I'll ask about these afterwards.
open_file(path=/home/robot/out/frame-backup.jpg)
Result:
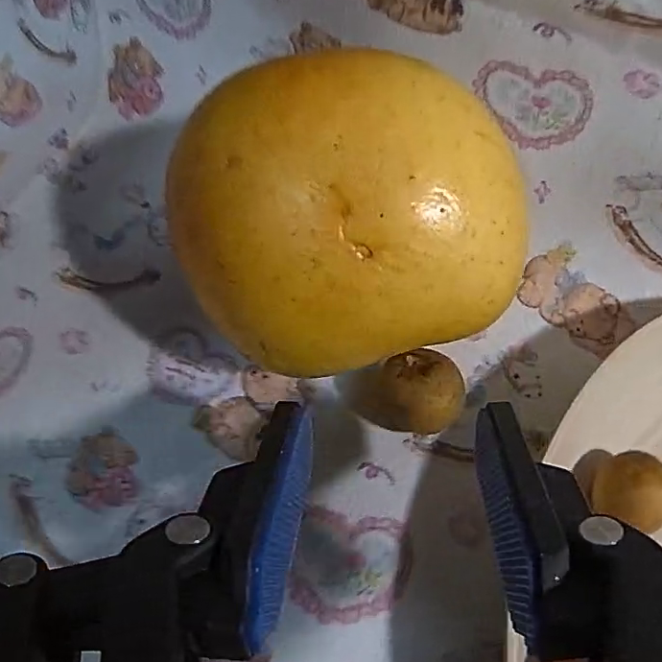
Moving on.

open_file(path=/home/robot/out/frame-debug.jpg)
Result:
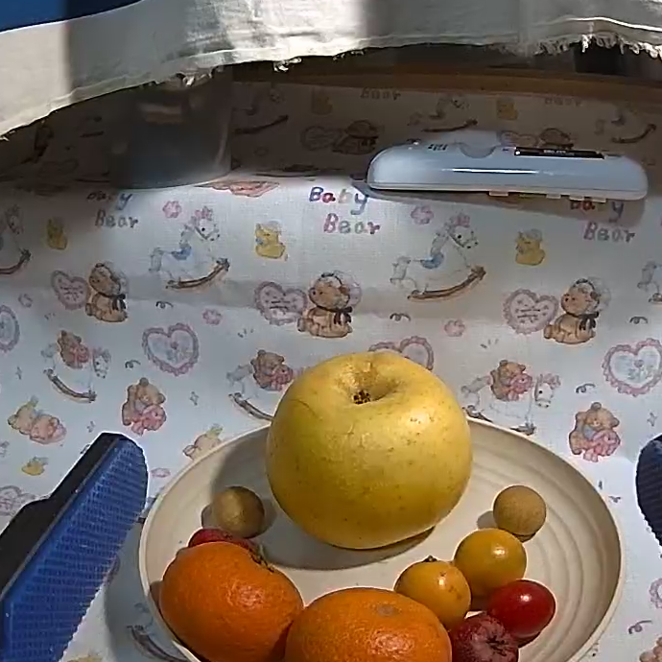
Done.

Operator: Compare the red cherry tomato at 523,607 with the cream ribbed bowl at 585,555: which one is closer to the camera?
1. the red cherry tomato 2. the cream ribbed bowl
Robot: 1.
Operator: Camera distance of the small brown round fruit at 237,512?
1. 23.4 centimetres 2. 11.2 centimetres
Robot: 1.
